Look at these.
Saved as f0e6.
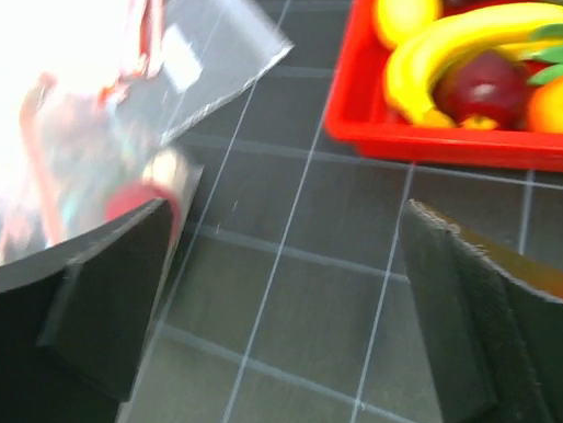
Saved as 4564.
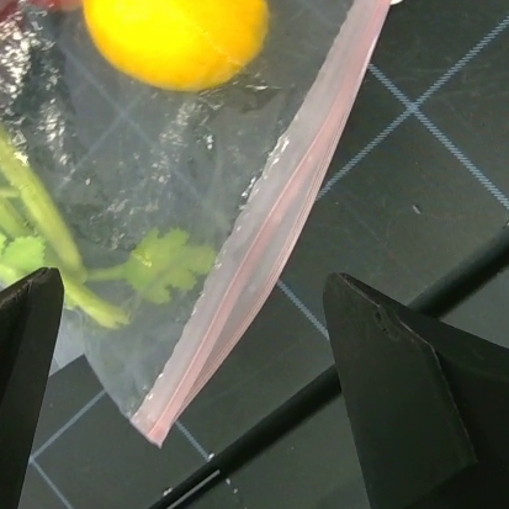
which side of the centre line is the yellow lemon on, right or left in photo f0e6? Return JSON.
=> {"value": "right"}
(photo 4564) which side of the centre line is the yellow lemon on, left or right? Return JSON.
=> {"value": "left"}
